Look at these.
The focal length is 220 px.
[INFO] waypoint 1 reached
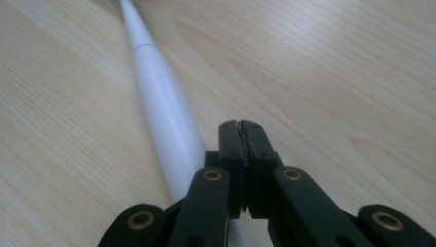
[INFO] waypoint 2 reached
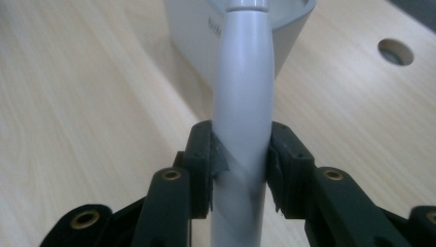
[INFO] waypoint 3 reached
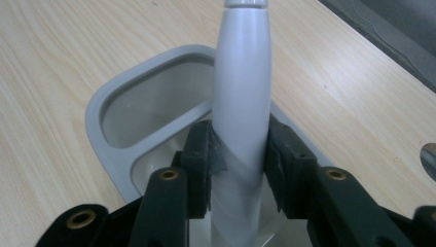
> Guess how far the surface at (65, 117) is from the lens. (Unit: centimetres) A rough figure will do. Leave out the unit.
20
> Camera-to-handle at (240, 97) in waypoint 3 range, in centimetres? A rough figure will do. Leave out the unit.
8
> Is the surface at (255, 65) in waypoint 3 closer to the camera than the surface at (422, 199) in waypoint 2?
yes
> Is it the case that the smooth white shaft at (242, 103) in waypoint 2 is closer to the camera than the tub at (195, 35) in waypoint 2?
yes
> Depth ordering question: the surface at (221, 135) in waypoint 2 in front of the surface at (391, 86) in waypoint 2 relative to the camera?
yes
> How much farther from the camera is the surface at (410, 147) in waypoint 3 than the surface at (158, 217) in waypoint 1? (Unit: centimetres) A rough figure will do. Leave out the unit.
19
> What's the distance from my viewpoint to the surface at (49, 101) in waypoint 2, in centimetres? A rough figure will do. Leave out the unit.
24
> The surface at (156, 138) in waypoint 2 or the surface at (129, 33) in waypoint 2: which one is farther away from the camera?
surface at (129, 33) in waypoint 2
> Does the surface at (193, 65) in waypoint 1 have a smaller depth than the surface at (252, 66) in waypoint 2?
no
